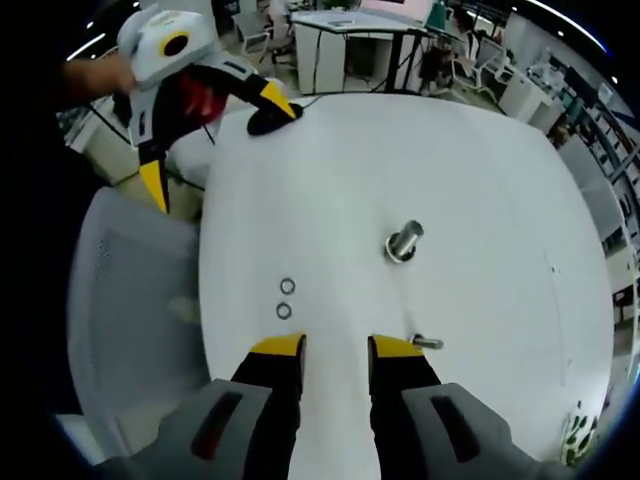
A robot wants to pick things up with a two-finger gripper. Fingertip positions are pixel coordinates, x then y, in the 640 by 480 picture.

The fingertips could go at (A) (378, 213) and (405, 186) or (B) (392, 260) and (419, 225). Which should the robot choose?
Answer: B

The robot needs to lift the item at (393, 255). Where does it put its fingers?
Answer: [[389, 227], [419, 257]]

